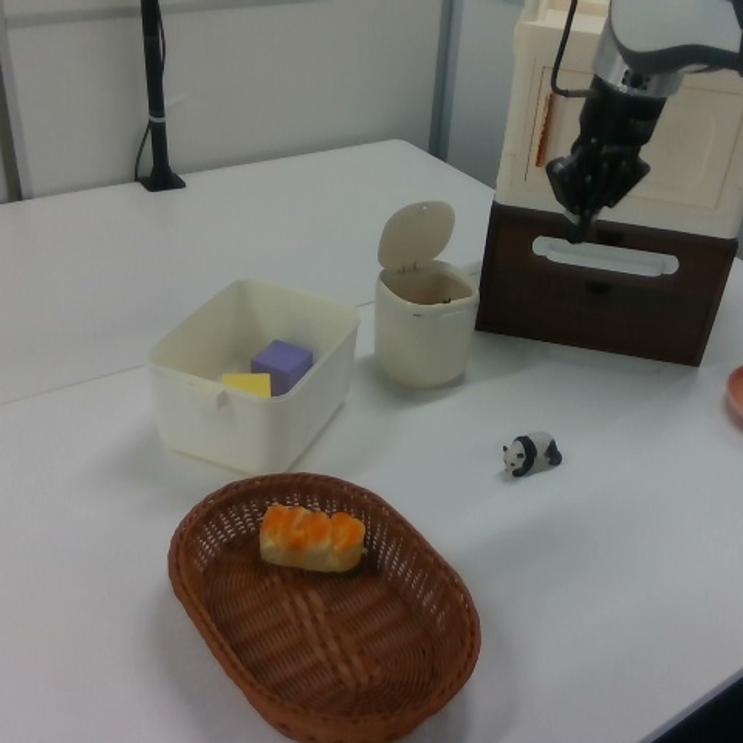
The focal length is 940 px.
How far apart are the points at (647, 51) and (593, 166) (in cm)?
21.6
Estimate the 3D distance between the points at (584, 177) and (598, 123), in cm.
6.2
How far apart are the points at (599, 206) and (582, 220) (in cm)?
2.3
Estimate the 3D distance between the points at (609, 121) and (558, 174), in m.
0.070
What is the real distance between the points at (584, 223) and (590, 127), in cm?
11.5
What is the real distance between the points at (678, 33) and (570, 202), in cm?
27.0
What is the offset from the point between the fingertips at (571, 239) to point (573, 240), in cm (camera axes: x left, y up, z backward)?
0.0, -0.3, 1.3
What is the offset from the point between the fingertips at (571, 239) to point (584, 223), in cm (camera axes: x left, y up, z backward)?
-1.0, 1.3, 2.3
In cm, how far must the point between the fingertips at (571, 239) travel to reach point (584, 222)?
3.0
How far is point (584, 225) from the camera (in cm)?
100.9
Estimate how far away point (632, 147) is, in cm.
92.3
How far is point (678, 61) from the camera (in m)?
0.728
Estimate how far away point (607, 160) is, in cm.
95.6
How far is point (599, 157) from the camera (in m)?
0.947
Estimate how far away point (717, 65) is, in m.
0.704
